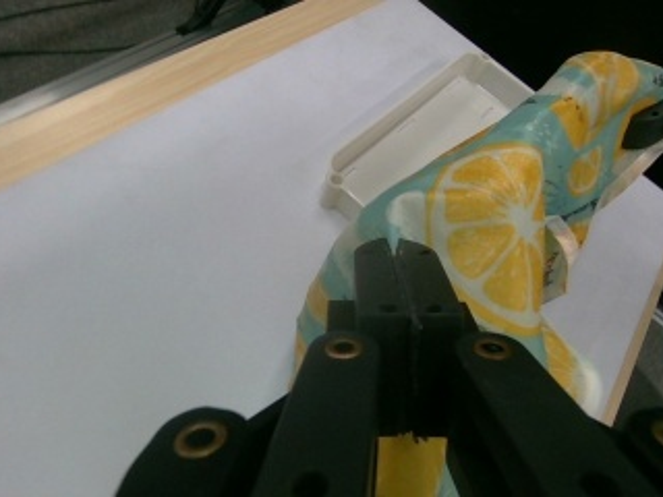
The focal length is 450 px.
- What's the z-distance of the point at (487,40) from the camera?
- 115.6 cm
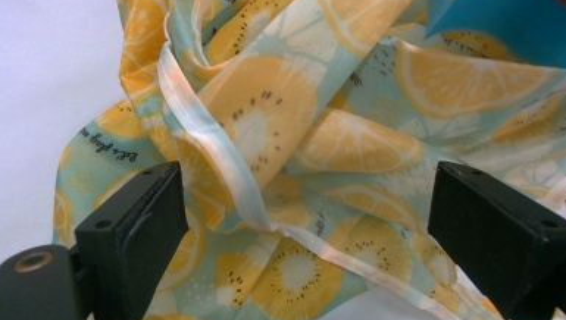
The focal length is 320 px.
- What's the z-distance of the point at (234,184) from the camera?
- 8.9 cm
